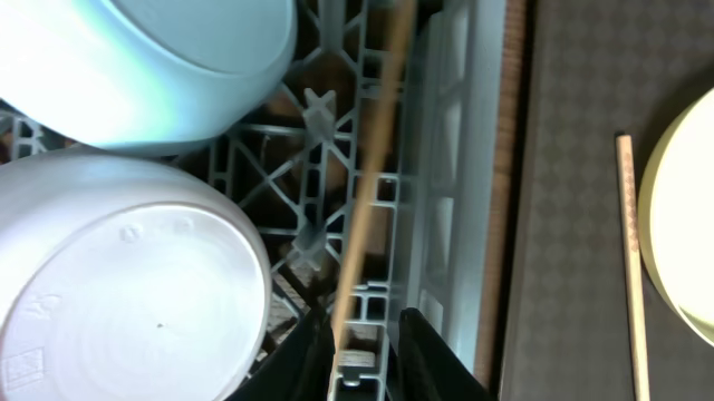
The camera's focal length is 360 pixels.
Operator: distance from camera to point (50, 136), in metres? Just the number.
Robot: 0.19
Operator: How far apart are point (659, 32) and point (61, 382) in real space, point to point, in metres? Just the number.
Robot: 0.34
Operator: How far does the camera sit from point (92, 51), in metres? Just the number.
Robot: 0.10
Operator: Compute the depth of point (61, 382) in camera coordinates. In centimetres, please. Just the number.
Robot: 10
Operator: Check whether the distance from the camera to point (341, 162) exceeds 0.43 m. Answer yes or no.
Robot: No
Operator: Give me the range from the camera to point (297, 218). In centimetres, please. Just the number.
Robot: 20
